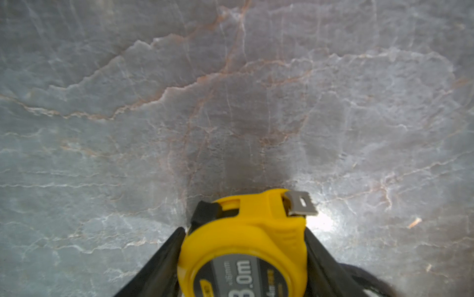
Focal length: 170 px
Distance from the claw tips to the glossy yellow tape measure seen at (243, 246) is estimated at 3.5 cm.
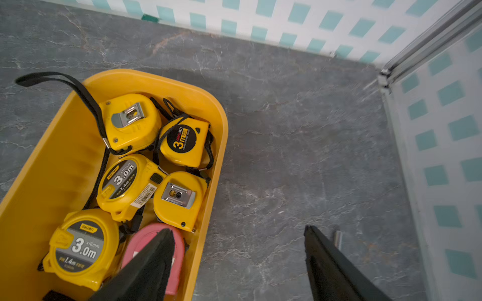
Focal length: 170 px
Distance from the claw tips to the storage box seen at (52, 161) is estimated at 19.9 cm.
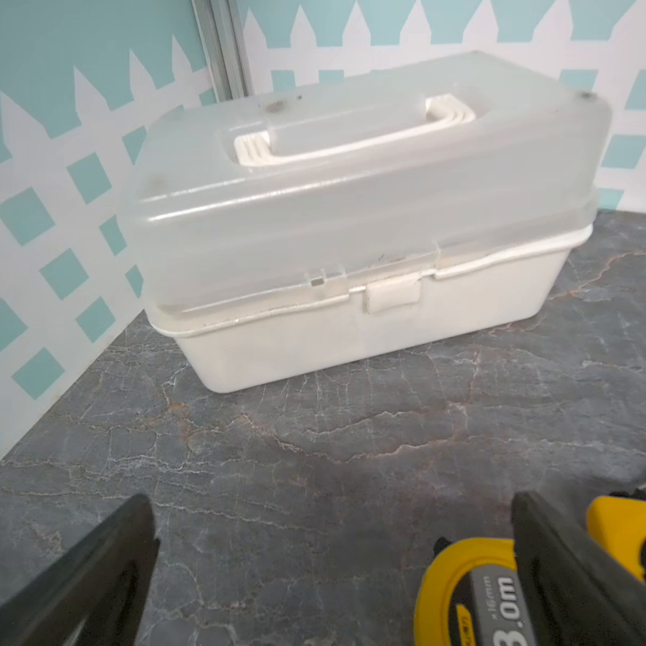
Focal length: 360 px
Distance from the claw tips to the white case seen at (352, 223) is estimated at 12.4 cm.
